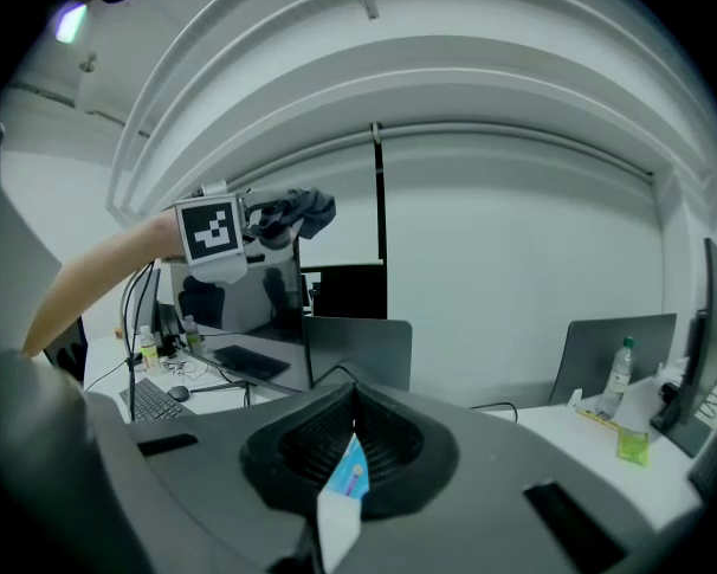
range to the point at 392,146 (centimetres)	64.1
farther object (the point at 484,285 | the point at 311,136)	point at 311,136
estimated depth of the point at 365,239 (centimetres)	69.2
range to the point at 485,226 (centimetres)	54.9
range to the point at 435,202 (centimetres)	60.3
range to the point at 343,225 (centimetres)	71.8
